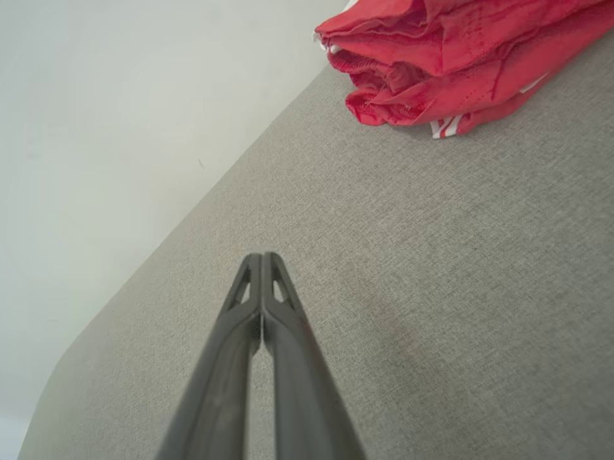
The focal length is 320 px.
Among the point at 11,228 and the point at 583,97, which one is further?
the point at 11,228

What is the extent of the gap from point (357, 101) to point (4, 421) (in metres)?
1.40

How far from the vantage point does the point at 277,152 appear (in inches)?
13.86

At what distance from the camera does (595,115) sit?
158mm

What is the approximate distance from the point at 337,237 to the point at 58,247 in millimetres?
699

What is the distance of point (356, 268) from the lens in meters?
0.19

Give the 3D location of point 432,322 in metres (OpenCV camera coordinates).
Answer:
(0.059, 0.044, 0.152)

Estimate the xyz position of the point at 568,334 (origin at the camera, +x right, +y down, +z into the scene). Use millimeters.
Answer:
(98, 39, 122)

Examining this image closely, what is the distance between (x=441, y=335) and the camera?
0.15 meters

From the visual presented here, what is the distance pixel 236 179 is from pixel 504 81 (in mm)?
305

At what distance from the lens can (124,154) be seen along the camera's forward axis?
57.3cm

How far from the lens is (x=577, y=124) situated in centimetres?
16.0

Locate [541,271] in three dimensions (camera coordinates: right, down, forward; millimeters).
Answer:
(98, 17, 138)

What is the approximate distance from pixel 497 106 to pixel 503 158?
2.8 centimetres

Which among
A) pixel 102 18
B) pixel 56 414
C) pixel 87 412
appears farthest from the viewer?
pixel 102 18

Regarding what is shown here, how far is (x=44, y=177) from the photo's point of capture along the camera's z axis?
553 millimetres

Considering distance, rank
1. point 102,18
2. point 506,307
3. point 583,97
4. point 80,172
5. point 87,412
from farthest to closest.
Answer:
1. point 80,172
2. point 102,18
3. point 87,412
4. point 583,97
5. point 506,307

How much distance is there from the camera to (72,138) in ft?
1.76

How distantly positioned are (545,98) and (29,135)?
71.3cm

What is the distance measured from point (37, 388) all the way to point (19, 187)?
66.5 centimetres

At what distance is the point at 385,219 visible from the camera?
0.20m

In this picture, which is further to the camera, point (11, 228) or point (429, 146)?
point (11, 228)

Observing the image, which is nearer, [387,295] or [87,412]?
[387,295]
